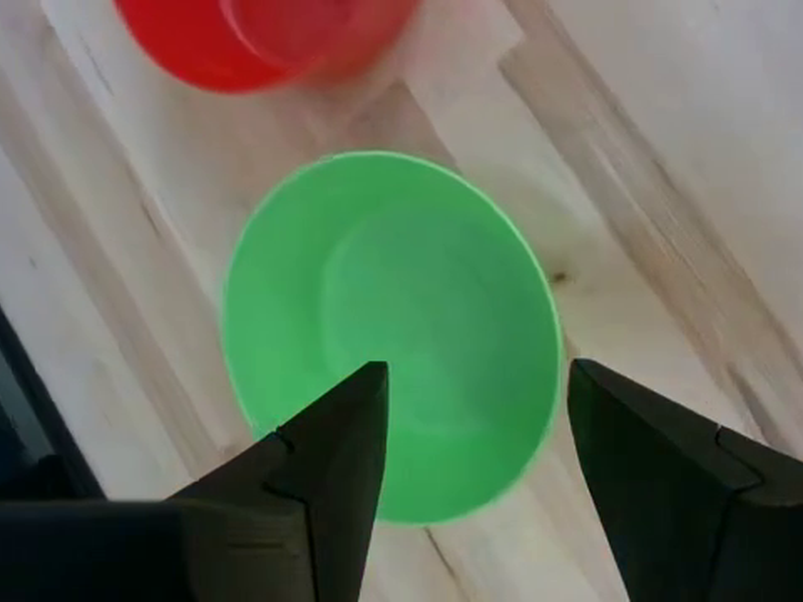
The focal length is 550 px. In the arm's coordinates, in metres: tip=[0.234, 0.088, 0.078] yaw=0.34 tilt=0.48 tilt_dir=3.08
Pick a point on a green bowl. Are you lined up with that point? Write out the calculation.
Green bowl: pixel (385, 273)
Going straight down, the gripper lands at: (581, 314)
Offset right in the picture ~ -0.074 m
Offset up in the picture ~ 0.010 m
Picture right, in the arm's axes = (cos(yaw), sin(yaw)) = (cos(0.34), sin(0.34)) = (0.943, 0.333)
Picture up, in the arm's axes = (-sin(yaw), cos(yaw)) = (-0.333, 0.943)
Move = offset right * picture right + offset up * picture up = -0.074 * (0.943, 0.333) + 0.010 * (-0.333, 0.943) = (-0.073, -0.015) m
Target = tip + move = (0.234, 0.088) + (-0.073, -0.015) = (0.161, 0.073) m
Length of the move = sqrt((-0.073)**2 + (-0.015)**2) = 0.075 m
Lined up (within 0.02 m)? 0.075 >= 0.02, so no
